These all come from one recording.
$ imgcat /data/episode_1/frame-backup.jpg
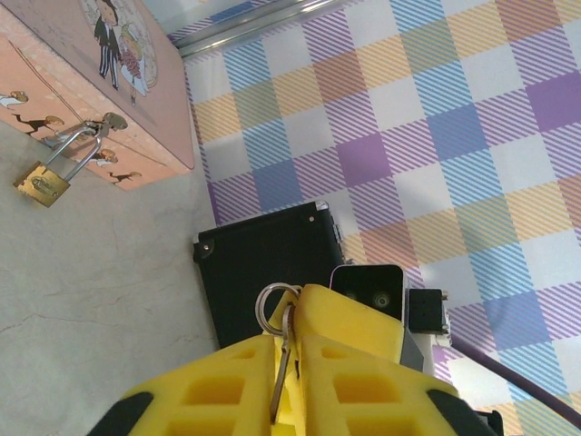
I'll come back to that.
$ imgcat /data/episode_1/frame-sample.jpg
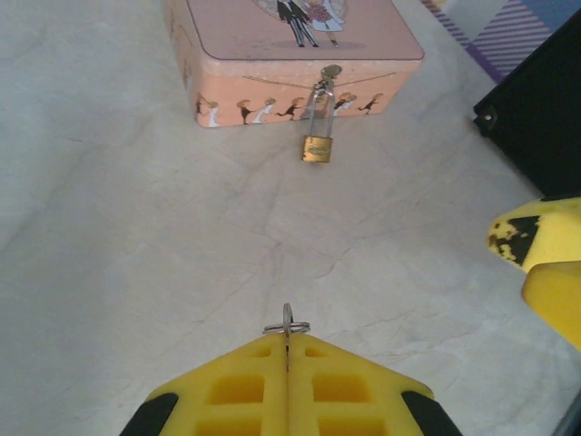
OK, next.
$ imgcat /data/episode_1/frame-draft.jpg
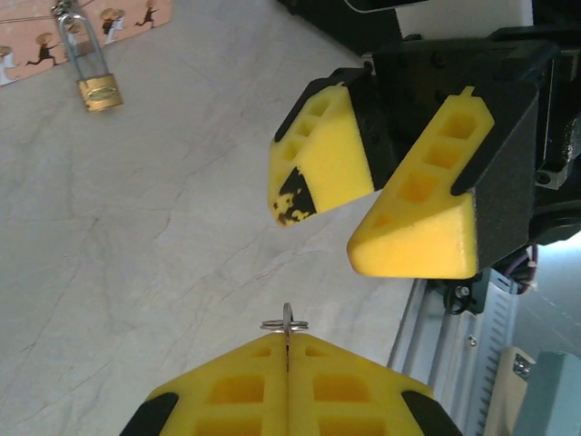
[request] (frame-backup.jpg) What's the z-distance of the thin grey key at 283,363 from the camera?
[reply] approximately 99 millimetres
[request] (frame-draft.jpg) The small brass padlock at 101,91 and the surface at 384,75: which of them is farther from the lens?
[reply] the small brass padlock at 101,91
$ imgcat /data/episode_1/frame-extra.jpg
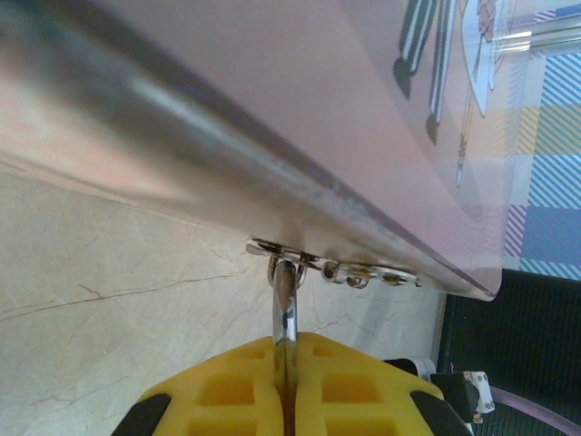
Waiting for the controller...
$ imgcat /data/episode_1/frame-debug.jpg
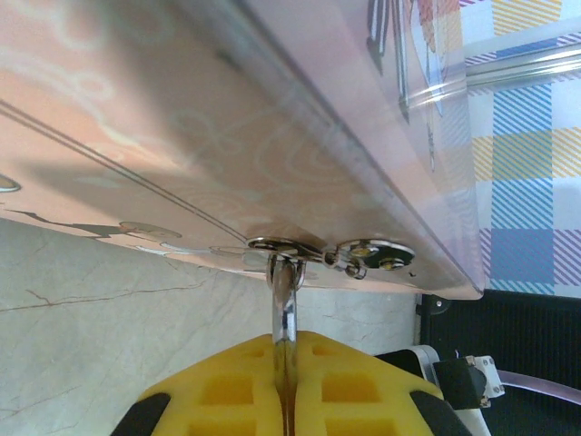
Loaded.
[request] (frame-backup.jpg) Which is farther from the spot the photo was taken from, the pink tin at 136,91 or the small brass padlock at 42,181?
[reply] the pink tin
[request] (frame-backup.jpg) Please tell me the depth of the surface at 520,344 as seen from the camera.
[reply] approximately 615 millimetres
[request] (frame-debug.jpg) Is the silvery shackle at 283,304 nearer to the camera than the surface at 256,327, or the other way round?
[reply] the silvery shackle at 283,304
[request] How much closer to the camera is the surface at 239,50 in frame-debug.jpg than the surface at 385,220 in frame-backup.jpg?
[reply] 640 millimetres
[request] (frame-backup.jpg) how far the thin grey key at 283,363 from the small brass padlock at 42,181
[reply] approximately 270 millimetres
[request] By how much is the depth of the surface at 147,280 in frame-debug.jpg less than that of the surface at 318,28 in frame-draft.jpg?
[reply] 315 millimetres
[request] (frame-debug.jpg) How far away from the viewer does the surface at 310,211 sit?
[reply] approximately 67 millimetres
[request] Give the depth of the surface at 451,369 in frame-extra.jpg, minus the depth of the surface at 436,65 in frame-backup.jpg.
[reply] -239 millimetres
